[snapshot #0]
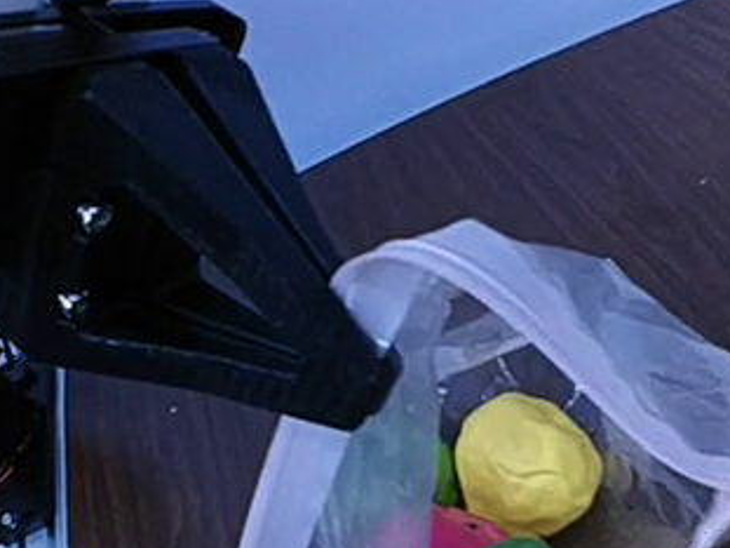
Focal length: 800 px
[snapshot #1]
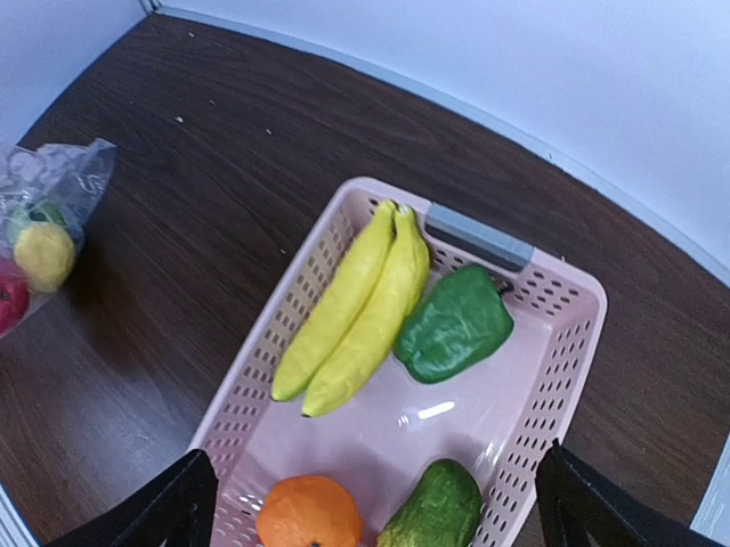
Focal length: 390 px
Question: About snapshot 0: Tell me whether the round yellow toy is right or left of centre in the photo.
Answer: right

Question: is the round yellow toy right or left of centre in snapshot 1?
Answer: left

